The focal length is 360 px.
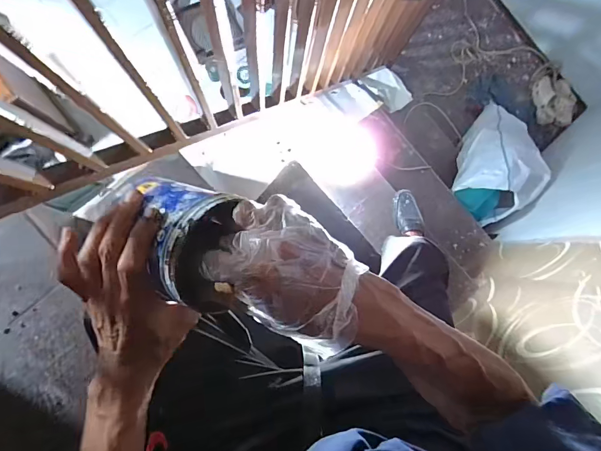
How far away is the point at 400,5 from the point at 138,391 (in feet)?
3.69

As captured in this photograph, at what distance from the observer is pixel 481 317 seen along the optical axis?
1089 millimetres

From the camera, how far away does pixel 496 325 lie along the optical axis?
972 millimetres

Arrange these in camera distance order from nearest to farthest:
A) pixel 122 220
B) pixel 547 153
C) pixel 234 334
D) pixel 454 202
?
pixel 122 220
pixel 234 334
pixel 454 202
pixel 547 153

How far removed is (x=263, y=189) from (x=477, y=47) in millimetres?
1771

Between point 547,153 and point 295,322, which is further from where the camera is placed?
point 547,153

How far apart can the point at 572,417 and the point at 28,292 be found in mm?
688

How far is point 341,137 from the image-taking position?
3.918ft

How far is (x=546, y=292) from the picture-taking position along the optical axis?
98.7 centimetres

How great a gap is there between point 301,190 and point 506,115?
1330 mm

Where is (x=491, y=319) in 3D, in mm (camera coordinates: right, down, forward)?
(573, 281, 1048)

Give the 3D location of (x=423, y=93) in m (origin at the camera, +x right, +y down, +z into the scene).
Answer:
(0.701, -0.749, 2.013)

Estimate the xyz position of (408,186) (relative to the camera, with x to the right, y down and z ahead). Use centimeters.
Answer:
(46.8, -16.9, 154.1)

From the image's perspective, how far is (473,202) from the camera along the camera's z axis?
1502 mm

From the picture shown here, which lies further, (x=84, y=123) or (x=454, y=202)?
(x=454, y=202)

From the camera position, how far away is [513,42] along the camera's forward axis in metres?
1.98

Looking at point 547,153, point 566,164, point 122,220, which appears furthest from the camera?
point 547,153

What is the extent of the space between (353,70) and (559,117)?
1.38 m

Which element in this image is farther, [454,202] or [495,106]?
[495,106]

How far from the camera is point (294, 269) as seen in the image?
10.95 inches

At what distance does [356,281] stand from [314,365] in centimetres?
28.0

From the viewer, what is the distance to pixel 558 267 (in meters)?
0.97

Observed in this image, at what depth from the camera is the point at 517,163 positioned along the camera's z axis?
4.671 feet
